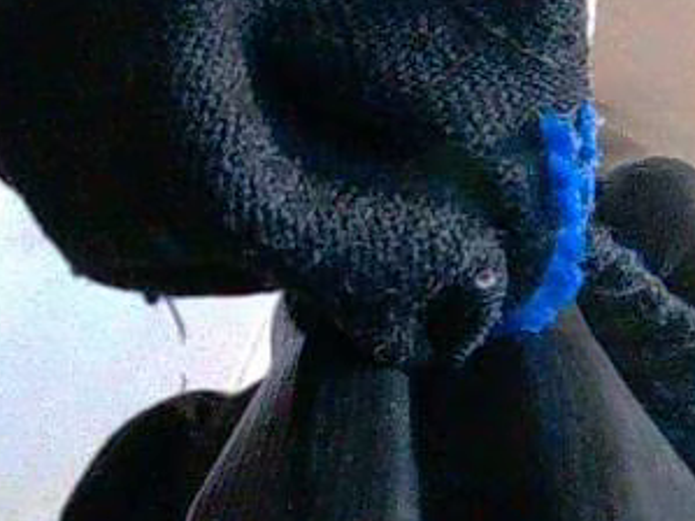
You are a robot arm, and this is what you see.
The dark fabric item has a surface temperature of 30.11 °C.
Q1. How far do you reckon the surface at (540,380) is from the dark knitted garment at (291,119)? Round it. Tell me briefly.
A1. Close to 1 inch.

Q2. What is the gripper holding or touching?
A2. Dark knitted fabric

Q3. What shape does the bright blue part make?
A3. It is a narrow, curved strip.

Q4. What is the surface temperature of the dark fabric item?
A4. The surface temperature of the dark fabric item is 30.11 °C.

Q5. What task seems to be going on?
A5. Picking up or handling a piece of fabric

Q6. Please tell me the depth of the dark knitted garment at (291,119) as seen from the camera. Round it. Tell me briefly.
A6. Around 3 inches.

